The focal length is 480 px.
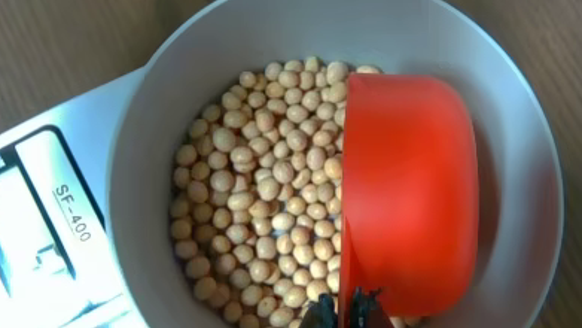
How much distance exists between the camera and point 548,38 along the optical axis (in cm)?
22.8

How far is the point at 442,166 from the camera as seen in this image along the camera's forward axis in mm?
104

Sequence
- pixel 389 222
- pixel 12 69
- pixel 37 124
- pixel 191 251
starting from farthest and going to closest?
pixel 12 69
pixel 37 124
pixel 191 251
pixel 389 222

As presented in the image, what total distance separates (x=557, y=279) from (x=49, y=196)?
212 millimetres

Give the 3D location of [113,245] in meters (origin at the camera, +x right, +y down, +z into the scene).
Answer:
(-0.041, 0.019, 0.117)

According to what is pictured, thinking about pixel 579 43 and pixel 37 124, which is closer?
pixel 37 124

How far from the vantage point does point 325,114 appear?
16.1 centimetres

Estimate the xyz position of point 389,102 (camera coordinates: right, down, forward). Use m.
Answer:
(0.023, -0.015, 0.113)

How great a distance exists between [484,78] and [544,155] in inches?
1.14

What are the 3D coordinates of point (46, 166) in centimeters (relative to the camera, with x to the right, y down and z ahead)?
(-8.8, 0.1, 18.3)

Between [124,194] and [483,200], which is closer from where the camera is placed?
[124,194]

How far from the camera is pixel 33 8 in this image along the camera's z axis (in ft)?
0.704

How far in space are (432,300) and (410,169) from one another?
0.100ft

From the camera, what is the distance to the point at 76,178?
18.1 cm

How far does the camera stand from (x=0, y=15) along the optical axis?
213 mm

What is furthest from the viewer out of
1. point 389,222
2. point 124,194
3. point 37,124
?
point 37,124

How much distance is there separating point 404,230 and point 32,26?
188 mm

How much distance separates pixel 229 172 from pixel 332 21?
57 millimetres

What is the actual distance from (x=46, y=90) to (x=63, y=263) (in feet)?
0.247

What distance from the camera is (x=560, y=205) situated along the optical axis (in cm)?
12.4

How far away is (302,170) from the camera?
15.9 cm

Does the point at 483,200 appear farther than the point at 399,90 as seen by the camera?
Yes

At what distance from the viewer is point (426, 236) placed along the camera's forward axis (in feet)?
0.332
